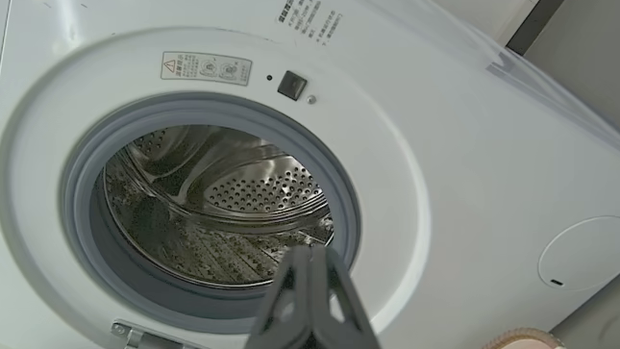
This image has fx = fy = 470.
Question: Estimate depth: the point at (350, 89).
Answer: 454 millimeters

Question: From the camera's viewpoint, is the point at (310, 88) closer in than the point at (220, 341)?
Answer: yes

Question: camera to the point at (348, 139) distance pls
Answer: 484 millimeters

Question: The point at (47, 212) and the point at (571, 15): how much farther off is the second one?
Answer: 406 millimeters

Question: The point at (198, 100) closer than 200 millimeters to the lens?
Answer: no

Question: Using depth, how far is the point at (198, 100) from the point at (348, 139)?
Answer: 150 millimeters

